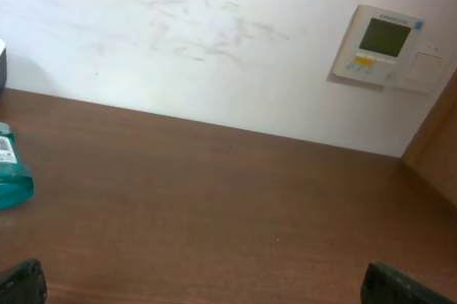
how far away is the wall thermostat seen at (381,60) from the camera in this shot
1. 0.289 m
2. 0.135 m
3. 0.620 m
3. 0.620 m
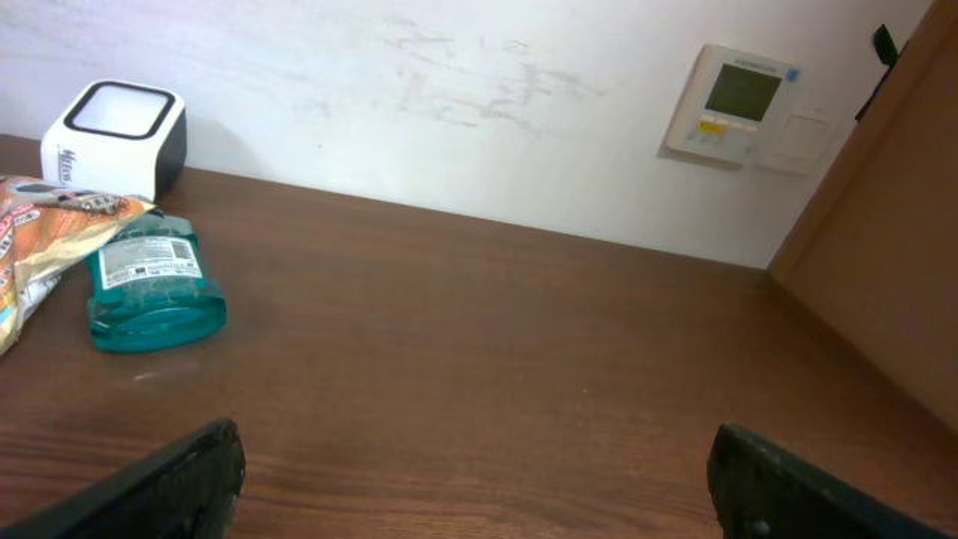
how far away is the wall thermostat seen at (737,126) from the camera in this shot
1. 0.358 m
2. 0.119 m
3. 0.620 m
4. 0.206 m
3. 0.620 m
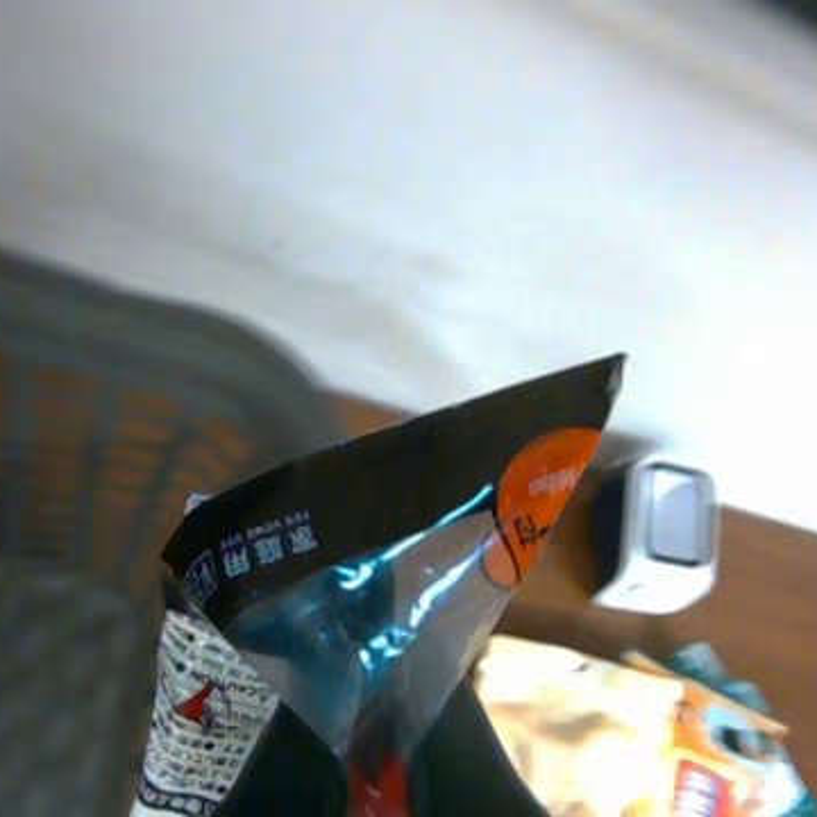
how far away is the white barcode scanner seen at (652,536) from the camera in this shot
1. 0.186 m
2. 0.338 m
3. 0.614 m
3. 0.614 m
